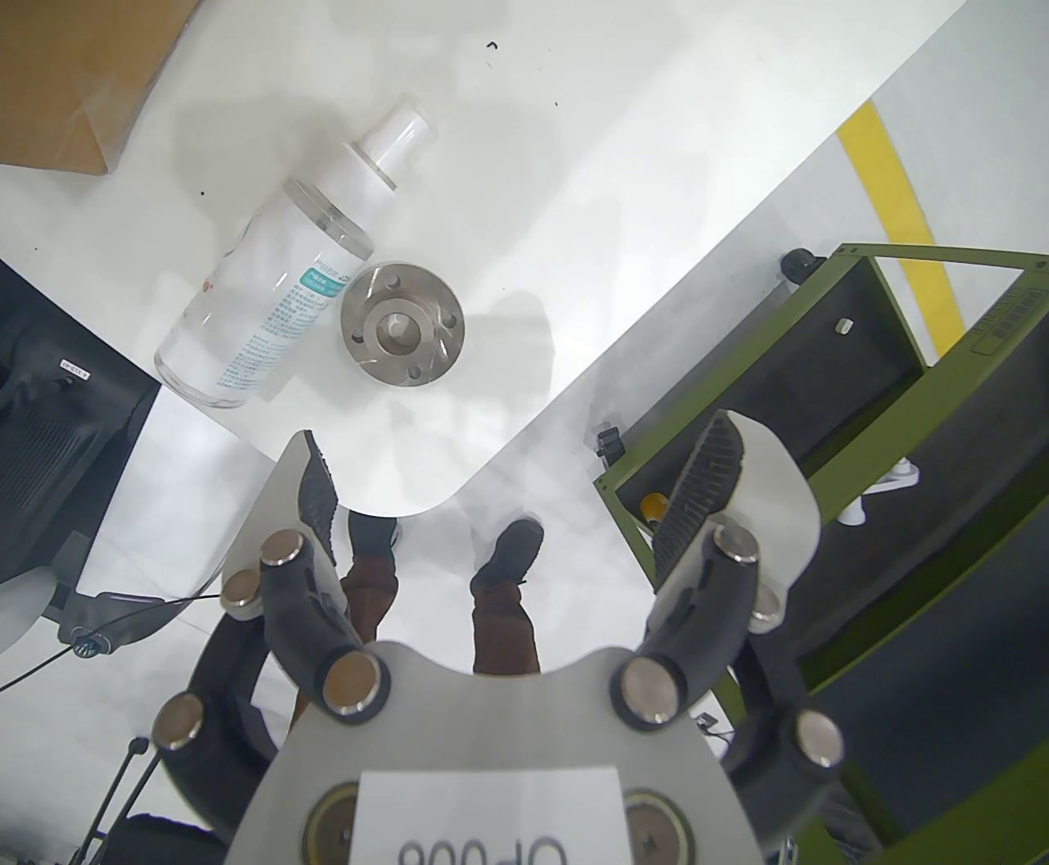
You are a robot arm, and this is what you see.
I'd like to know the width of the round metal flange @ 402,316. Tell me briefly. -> The round metal flange @ 402,316: about 56 mm.
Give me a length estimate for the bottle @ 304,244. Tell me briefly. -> Somewhere around 142 mm.
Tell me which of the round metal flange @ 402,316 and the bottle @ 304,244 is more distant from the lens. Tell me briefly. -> the round metal flange
